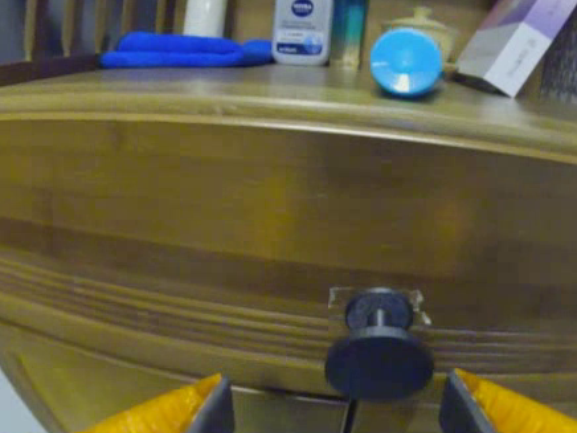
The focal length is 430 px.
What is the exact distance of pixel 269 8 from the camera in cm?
49.3

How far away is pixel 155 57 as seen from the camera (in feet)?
1.271

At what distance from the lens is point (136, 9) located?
40.4 cm

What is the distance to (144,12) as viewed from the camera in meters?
0.437

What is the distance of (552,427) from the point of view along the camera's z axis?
8.9 cm

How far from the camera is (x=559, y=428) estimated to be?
0.287 feet

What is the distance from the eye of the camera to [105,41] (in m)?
0.383

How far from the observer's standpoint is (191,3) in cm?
45.5

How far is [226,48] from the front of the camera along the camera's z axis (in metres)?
0.393

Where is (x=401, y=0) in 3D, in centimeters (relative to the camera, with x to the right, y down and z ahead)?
(13.2, -30.9, 46.2)

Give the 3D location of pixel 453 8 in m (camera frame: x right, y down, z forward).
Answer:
(0.197, -0.301, 0.455)
